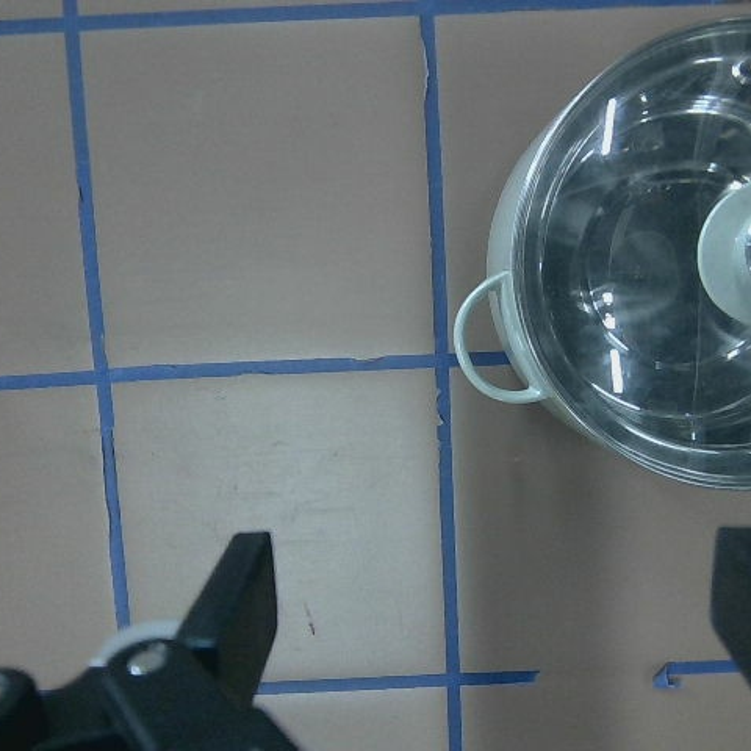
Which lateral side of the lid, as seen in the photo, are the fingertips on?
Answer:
left
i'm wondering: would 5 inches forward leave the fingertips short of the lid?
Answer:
yes
